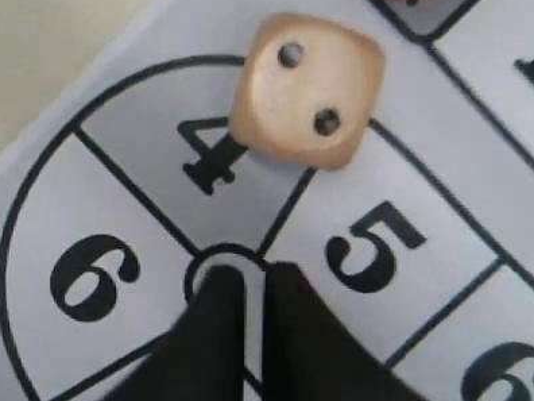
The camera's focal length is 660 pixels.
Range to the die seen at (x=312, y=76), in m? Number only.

0.140

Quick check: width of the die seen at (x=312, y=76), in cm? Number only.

2.8

